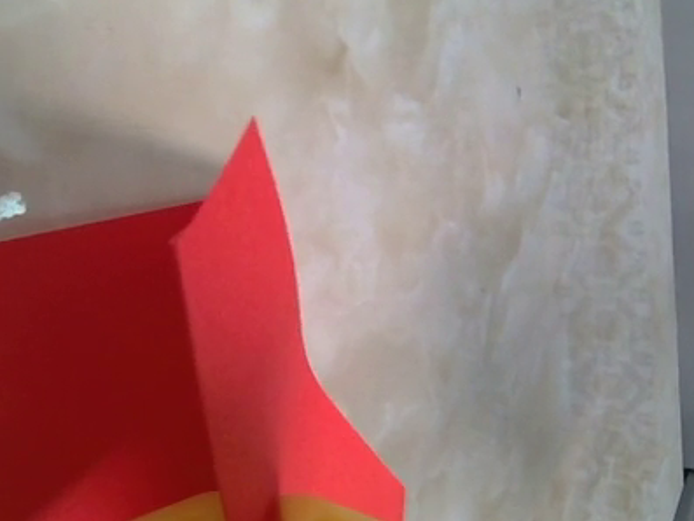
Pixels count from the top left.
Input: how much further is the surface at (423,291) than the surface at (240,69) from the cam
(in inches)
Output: 2.5 inches
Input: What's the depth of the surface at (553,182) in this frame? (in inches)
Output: 11.1 inches
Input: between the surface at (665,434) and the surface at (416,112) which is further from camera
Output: the surface at (665,434)
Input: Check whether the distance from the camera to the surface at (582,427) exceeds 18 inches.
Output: no
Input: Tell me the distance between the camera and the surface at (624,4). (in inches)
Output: 14.9 inches
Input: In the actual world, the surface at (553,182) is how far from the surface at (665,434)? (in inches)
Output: 11.2 inches
